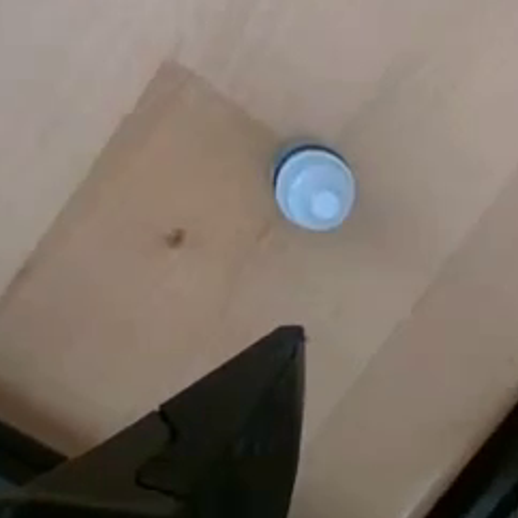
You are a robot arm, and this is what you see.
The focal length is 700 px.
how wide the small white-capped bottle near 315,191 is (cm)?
1.9 cm
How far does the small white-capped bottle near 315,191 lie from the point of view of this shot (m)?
0.155 m
